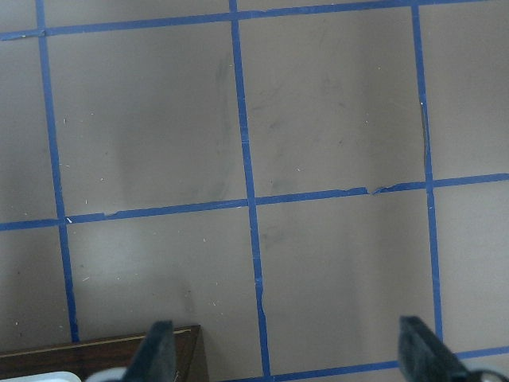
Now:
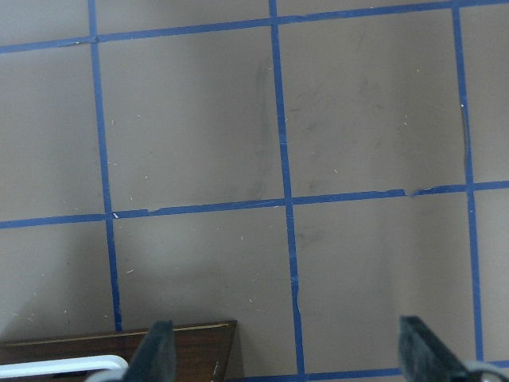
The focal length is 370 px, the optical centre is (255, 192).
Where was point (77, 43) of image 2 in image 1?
[23, 36]
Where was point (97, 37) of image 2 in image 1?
[45, 30]
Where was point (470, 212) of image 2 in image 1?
[430, 209]
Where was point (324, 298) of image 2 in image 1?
[289, 298]
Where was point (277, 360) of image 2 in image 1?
[243, 364]
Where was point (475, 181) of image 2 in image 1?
[434, 178]
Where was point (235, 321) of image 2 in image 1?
[198, 326]
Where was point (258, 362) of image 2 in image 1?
[223, 367]
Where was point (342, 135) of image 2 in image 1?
[304, 134]
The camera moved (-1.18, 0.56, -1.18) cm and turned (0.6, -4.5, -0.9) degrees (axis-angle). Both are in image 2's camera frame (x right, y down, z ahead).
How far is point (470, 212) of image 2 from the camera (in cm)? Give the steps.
In image 1: (430, 209)
Lens distortion: small
Without the rotation = (430, 209) rotated by (-0.6, 4.5, 0.9) degrees = (467, 217)
Disparity in y = 217 − 212 = 5 px, too small to triangulate
Estimated depth ≈ 48.1 cm
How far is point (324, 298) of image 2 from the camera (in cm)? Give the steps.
In image 1: (289, 298)
Lens distortion: small
Without the rotation = (289, 298) rotated by (-0.6, 4.5, 0.9) degrees = (317, 304)
Disparity in x = 317 − 324 = -7 px, too small to triangulate
Estimated depth ≈ 49.1 cm
